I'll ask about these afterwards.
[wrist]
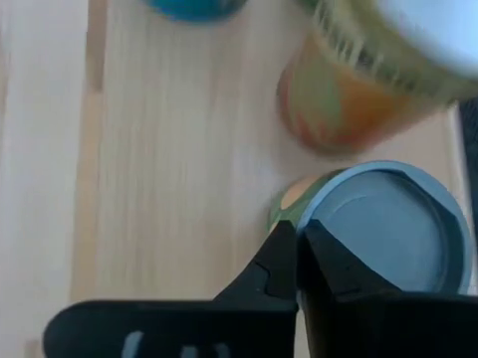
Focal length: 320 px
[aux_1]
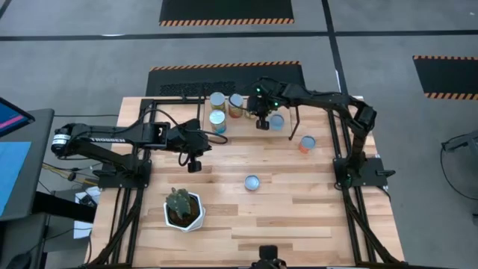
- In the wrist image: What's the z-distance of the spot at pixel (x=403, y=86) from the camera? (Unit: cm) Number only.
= 9.7
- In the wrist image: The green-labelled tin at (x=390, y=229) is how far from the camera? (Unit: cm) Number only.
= 11.6
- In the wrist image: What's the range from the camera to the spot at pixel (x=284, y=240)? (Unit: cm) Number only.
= 8.7
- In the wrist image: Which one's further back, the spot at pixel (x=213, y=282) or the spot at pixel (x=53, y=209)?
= spot at pixel (x=53, y=209)
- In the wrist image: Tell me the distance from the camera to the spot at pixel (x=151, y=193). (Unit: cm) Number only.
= 16.2
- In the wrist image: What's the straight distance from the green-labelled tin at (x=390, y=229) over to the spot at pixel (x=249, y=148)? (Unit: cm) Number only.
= 8.2
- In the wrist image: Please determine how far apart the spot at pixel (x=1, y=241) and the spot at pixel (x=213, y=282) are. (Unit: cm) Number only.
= 13.1
